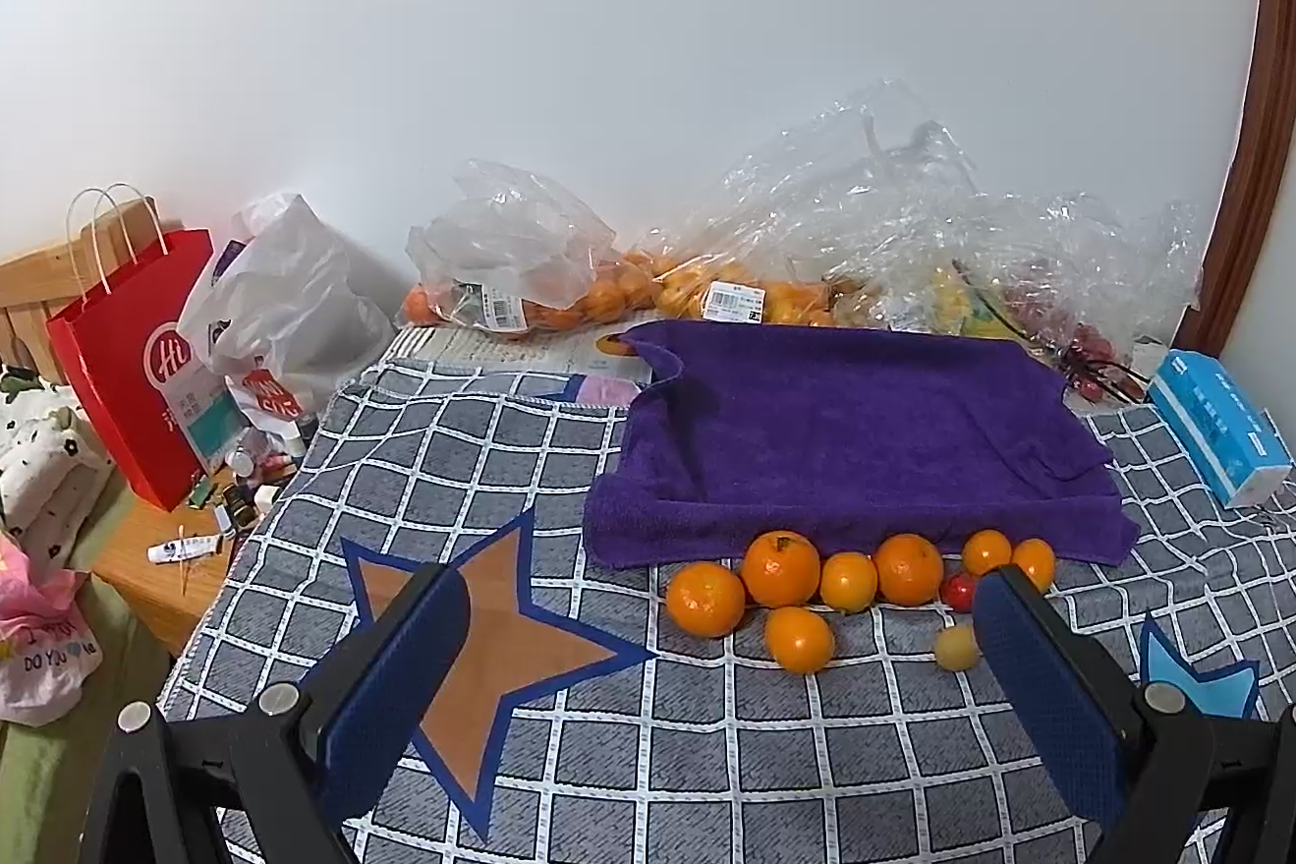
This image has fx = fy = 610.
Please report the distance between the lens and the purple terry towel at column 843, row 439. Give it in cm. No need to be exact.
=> Depth: 44 cm.
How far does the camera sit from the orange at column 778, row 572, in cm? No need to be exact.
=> Close to 31 cm.
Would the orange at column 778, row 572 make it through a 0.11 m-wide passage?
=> Yep
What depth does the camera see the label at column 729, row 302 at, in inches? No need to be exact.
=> The label at column 729, row 302 sits about 22 in away.
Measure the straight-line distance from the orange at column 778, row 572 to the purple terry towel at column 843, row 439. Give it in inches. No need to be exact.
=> 6 in
